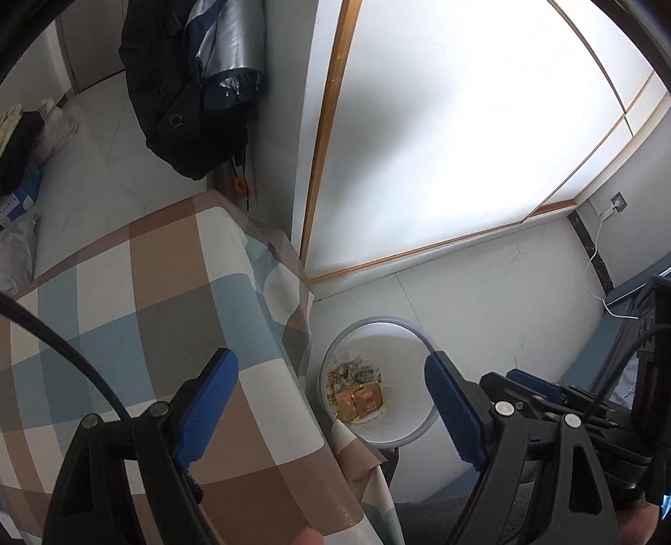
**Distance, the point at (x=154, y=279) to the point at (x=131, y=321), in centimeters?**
roughly 3.6 cm

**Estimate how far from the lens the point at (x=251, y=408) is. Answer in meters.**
I'd say 0.144 m.

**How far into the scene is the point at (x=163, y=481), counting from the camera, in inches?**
That's 1.5 in.

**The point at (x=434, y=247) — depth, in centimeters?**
61.7 cm.

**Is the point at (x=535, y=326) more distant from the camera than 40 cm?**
yes

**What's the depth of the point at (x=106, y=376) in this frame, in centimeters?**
Approximately 13.1 cm.

